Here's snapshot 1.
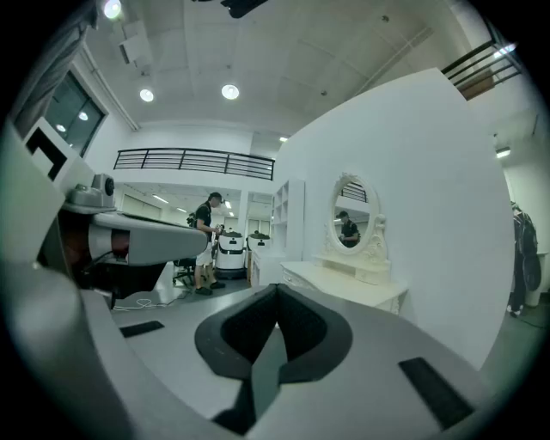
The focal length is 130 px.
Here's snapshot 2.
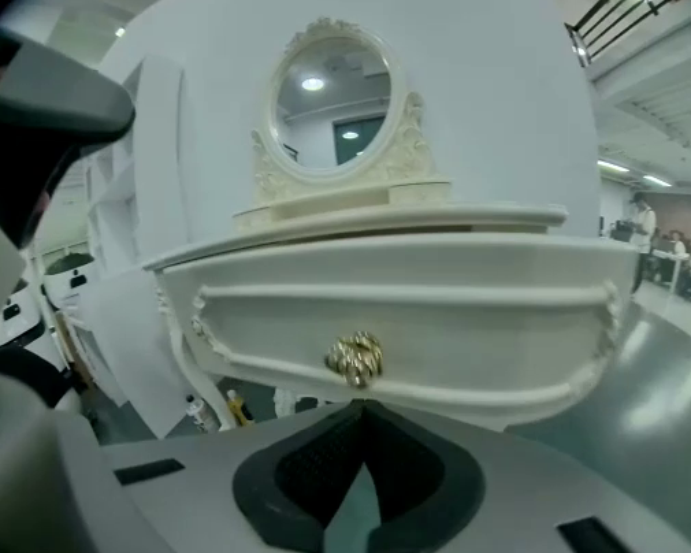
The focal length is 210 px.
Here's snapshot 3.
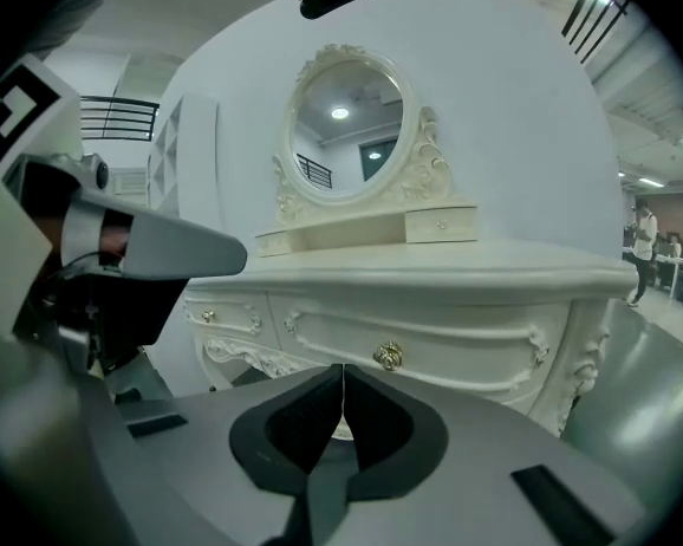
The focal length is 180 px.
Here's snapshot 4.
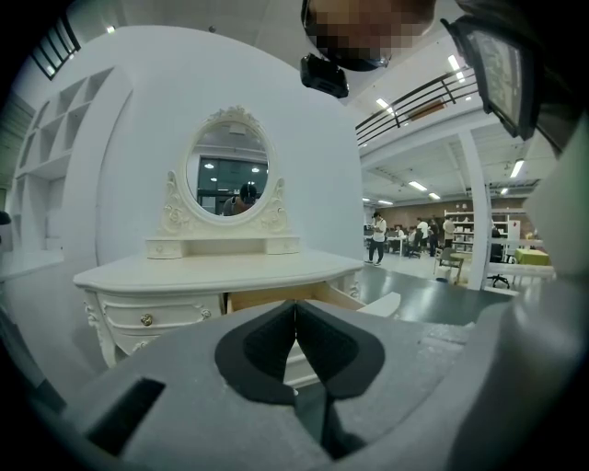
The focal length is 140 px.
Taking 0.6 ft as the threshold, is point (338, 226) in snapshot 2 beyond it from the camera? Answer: Yes.
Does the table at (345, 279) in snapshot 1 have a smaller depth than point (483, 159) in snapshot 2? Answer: No.
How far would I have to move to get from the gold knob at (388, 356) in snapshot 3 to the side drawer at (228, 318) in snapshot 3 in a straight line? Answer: 1.1 ft.
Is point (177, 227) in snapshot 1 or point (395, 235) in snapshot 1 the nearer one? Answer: Point (177, 227) in snapshot 1.
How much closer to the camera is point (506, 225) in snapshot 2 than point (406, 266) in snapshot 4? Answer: 9.2 ft.
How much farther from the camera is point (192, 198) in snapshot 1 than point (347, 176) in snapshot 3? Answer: 12.4 ft.
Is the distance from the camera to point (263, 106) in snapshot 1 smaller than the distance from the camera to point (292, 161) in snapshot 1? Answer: No.
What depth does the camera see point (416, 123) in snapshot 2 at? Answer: 1.9 ft.
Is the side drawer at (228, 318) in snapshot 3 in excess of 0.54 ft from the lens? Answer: Yes.
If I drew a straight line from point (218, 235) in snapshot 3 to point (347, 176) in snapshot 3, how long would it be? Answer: 2.0 ft.
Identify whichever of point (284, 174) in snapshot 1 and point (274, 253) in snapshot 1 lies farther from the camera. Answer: Point (284, 174) in snapshot 1.
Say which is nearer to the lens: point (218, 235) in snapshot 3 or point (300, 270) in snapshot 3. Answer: Point (218, 235) in snapshot 3.
